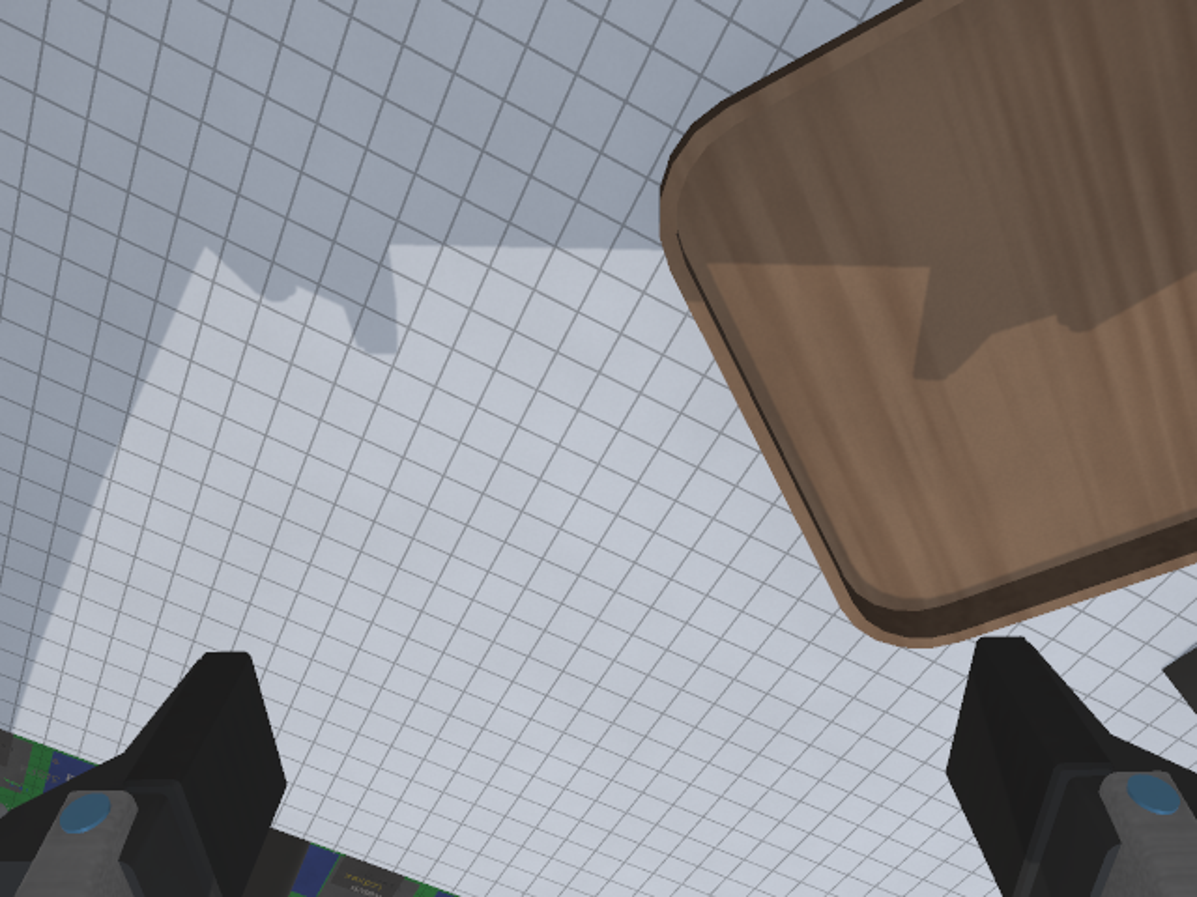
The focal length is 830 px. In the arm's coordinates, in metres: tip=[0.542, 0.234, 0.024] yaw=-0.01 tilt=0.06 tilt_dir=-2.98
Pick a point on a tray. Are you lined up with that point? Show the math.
Tray: at (962, 301)
Where the gripper would land: (628, 454)
Error right in the image ≈ 0.064 m
Error up in the image ≈ 0.036 m
Image right, in the arm's axes = (cos(yaw), sin(yaw)) = (cos(-0.01), sin(-0.01)) = (1.000, -0.010)
Image up, in the arm's axes = (-sin(yaw), cos(yaw)) = (0.010, 1.000)
Move = error right * image right + error up * image up = 0.064 * (1.000, -0.010) + 0.036 * (0.010, 1.000) = (0.064, 0.035) m
Goal = tip + move = (0.542, 0.234) + (0.064, 0.035) = (0.606, 0.269) m
Length of the move = sqrt(0.064^2 + 0.035^2) = 0.073 m
Lined up (within 0.02 m)? 0.073 >= 0.02, so no
